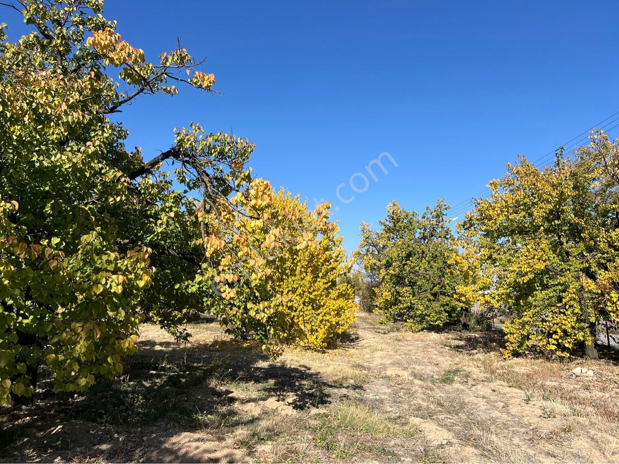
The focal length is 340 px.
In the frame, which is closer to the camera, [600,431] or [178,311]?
[600,431]

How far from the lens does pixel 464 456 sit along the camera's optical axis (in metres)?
5.82

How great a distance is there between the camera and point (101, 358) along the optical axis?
356 cm

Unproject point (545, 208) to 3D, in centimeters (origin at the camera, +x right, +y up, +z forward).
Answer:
(810, 81, 1171)

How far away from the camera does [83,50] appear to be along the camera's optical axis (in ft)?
27.8

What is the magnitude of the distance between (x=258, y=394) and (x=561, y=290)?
1037cm

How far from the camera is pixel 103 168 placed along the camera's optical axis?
19.5 ft

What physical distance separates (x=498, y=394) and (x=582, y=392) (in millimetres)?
1985

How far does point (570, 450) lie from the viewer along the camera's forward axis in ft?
19.5

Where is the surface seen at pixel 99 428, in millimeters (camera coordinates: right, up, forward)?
(-3564, -3338, 5805)

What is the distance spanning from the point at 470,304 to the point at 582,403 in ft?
25.2

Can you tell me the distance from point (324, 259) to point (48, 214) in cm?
974

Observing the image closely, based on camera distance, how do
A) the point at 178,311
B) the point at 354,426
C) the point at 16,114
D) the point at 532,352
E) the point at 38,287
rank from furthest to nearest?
1. the point at 532,352
2. the point at 178,311
3. the point at 354,426
4. the point at 16,114
5. the point at 38,287

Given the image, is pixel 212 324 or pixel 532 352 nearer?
pixel 532 352

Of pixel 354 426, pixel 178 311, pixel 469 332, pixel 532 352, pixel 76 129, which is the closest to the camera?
pixel 76 129

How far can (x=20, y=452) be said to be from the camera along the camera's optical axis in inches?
185

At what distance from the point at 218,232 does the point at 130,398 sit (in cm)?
482

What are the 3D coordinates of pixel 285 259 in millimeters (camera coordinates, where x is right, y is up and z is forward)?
(-660, -749, 9406)

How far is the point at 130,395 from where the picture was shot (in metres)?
7.47

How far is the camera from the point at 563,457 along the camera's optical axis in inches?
226

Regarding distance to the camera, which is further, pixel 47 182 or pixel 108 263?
pixel 47 182

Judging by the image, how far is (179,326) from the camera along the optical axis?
20.2m

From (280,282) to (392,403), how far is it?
226 inches
